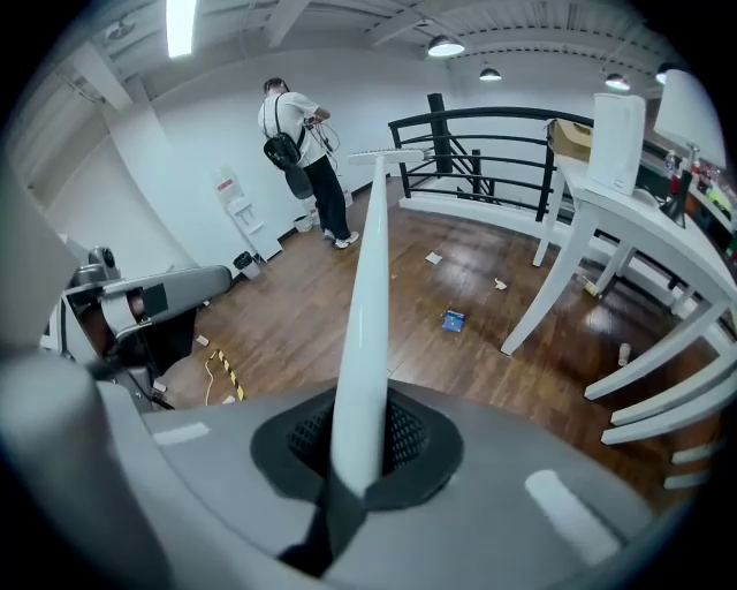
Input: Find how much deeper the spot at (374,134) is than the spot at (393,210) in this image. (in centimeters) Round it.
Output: about 53 cm
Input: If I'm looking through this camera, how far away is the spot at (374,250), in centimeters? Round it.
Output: about 13 cm
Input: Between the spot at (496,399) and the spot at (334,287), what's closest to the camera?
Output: the spot at (496,399)
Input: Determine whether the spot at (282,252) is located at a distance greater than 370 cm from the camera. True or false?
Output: false
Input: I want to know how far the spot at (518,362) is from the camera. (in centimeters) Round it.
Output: about 63 cm
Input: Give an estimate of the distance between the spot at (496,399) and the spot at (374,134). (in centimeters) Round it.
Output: about 393 cm
